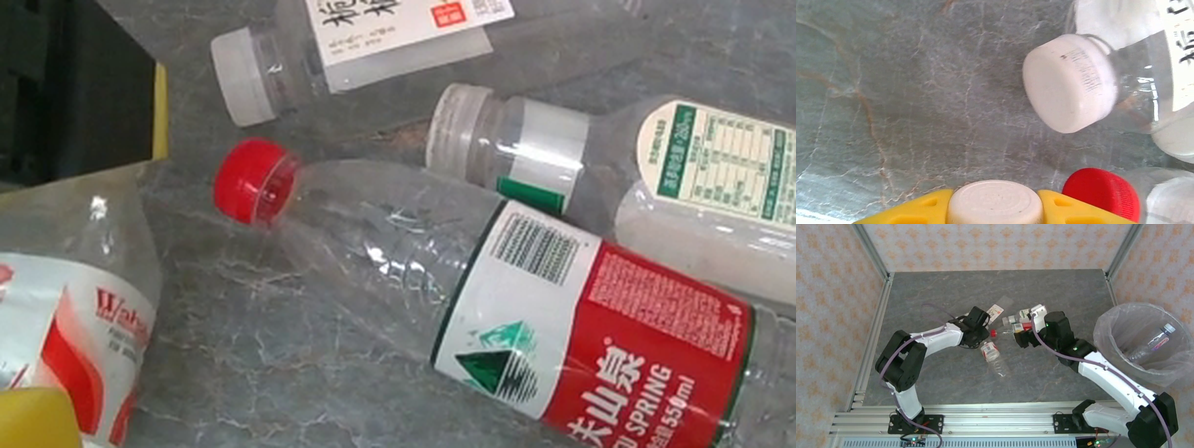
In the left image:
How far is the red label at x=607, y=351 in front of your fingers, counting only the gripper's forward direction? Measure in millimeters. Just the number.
114
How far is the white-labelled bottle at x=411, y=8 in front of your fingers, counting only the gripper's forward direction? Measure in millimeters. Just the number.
239
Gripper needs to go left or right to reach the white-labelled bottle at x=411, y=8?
left
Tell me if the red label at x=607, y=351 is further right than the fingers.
Yes.
